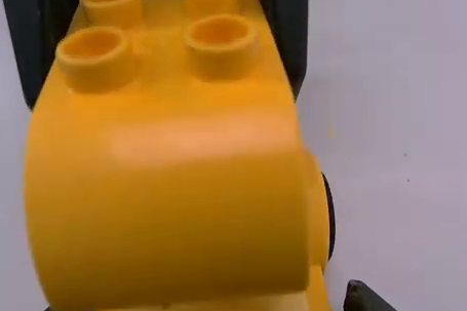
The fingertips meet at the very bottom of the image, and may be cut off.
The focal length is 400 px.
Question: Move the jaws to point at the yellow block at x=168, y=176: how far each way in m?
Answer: 0.006 to the left, then 0.051 up

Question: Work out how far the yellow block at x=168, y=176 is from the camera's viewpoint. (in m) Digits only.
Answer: 0.045

